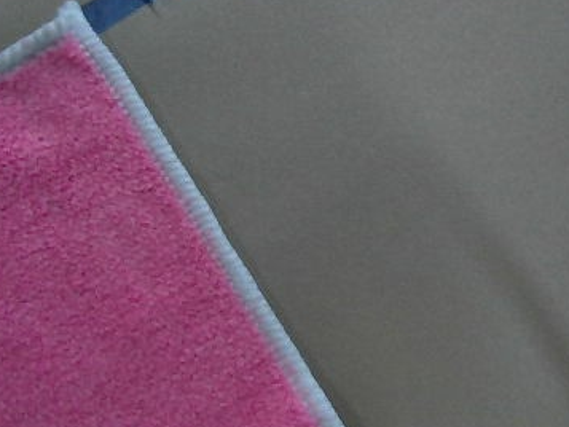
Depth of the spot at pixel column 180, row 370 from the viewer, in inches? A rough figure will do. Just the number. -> 8
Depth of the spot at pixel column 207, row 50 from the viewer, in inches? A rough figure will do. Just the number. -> 8
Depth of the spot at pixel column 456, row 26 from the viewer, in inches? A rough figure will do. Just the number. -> 8
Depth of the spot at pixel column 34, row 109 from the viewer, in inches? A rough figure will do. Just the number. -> 9
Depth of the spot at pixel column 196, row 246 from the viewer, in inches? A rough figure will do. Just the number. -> 8
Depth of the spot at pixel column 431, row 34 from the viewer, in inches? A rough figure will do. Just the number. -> 8
